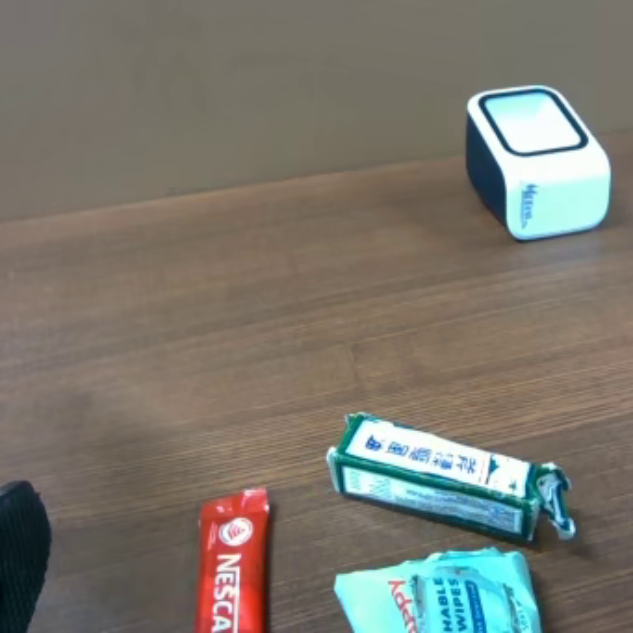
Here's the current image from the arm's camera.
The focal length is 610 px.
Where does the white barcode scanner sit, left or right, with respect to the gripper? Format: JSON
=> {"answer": "right"}
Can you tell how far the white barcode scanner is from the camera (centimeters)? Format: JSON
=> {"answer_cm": 45.8}
